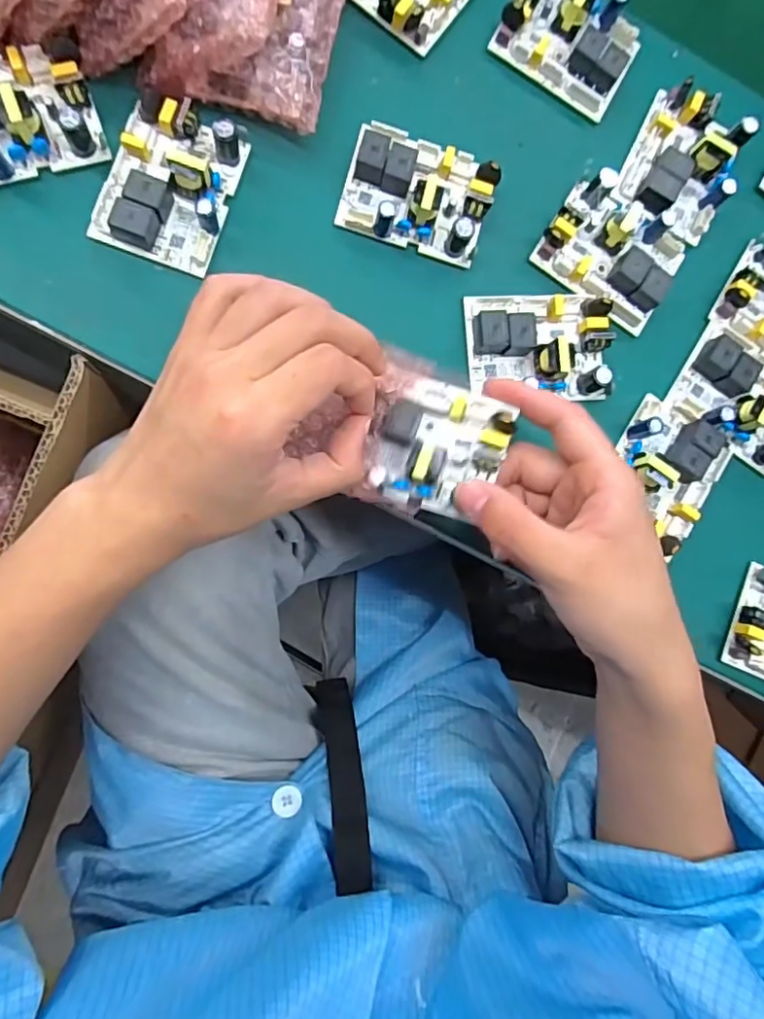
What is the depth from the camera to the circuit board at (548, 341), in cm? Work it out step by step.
Opposite edges: (465, 337), (615, 337)
Physical size across the view ≈ 8.4 cm
Size in pixels = 615 - 465 = 150 px
Focal length ≈ 590 px
Depth = focal length · physical size / size in pixels = 590 · 8.4 / 150 = 33.0 cm
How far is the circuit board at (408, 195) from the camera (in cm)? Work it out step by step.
Opposite edges: (350, 161), (491, 208)
Physical size across the view ≈ 8.3 cm
Size in pixels = √((491 - 350)² + (208 - 161)²) = 149 px
Depth = focal length · physical size / size in pixels = 590 · 8.3 / 149 = 32.9 cm
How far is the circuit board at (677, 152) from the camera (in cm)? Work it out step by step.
Opposite edges: (717, 93), (651, 218)
Physical size across the view ≈ 8.5 cm
Size in pixels = √((717 - 651)² + (218 - 93)²) = 141 px
Depth = focal length · physical size / size in pixels = 590 · 8.5 / 141 = 35.6 cm
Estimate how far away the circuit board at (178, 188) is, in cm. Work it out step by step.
Opposite edges: (189, 99), (132, 253)
Physical size across the view ≈ 8.6 cm
Size in pixels = √((189 - 132)² + (253 - 99)²) = 164 px
Depth = focal length · physical size / size in pixels = 590 · 8.6 / 164 = 30.9 cm
